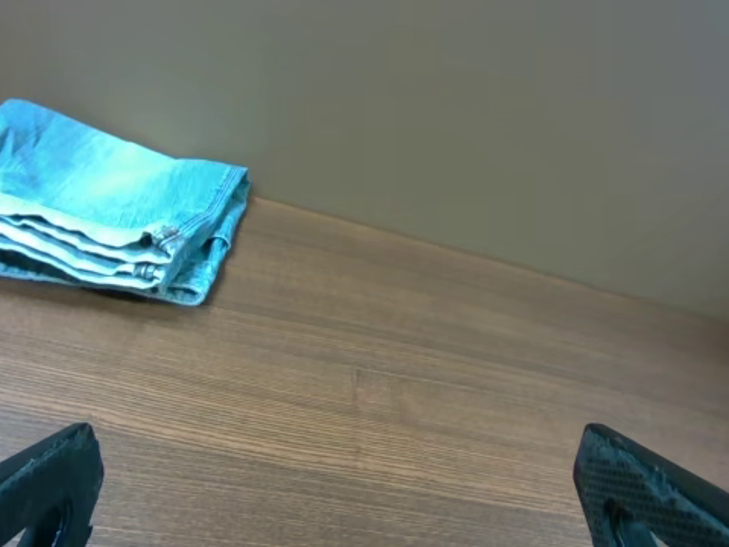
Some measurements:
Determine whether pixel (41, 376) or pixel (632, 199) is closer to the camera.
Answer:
pixel (41, 376)
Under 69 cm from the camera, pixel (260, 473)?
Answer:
yes
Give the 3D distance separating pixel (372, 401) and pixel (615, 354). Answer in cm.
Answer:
32.6
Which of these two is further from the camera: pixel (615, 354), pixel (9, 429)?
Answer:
pixel (615, 354)
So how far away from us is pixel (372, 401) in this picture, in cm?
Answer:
36.3
